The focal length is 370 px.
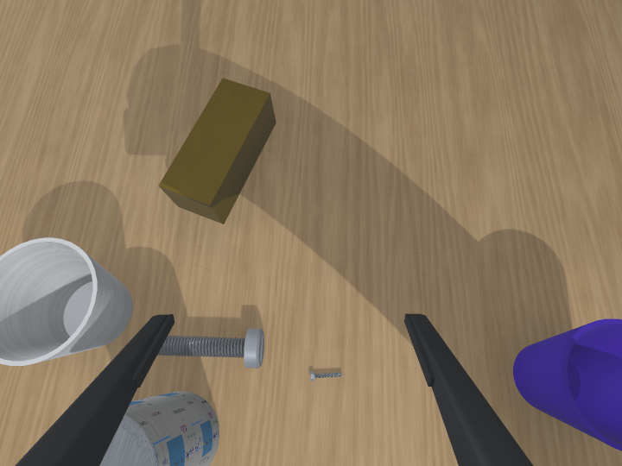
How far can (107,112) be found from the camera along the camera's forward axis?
0.39m

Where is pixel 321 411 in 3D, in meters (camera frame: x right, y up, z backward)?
(0.009, -0.142, -0.292)

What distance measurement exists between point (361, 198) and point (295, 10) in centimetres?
25.3

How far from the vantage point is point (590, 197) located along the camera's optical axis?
13.52 inches

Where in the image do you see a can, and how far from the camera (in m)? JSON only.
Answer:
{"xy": [166, 432], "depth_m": 0.203}

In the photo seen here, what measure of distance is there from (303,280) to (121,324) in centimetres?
15.7

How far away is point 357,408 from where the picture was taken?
0.29 metres

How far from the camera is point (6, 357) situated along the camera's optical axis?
24.2cm

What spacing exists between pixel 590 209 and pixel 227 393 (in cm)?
36.4

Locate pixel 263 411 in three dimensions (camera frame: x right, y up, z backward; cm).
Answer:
(-3.8, -14.3, -29.3)

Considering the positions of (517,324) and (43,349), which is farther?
(517,324)

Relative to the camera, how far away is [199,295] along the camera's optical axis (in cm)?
32.5

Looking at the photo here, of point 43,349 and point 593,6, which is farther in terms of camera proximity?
point 593,6

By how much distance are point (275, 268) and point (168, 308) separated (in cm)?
10.0

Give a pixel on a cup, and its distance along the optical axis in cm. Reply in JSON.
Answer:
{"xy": [57, 302], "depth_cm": 31.4}

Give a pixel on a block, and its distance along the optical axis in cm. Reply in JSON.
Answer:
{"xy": [220, 151], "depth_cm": 32.1}

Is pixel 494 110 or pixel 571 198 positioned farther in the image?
pixel 494 110

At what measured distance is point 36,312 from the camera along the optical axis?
0.969 ft

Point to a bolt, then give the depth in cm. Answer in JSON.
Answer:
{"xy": [324, 375], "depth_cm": 29.5}

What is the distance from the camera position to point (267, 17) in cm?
43.1

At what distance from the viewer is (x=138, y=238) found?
1.132 ft
